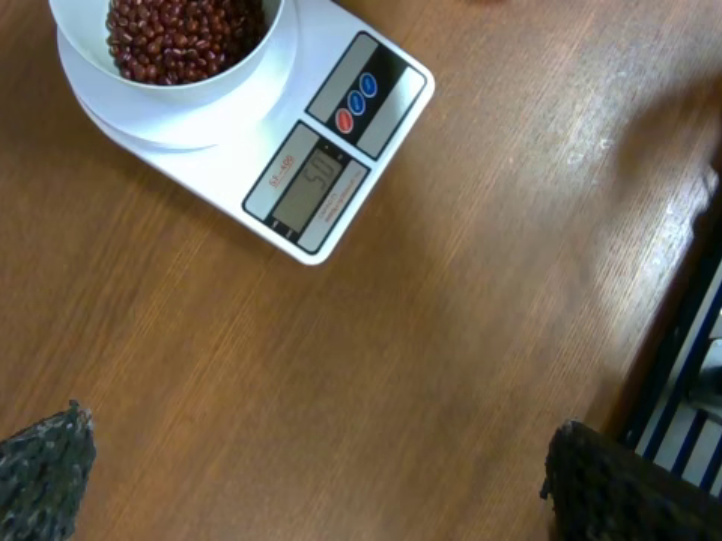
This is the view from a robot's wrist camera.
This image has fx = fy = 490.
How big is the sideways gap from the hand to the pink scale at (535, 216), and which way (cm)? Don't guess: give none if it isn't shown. none
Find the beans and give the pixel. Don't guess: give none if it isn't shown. (185, 30)
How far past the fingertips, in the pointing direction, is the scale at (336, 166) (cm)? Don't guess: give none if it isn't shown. About 23.8 cm.
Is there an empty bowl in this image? No.
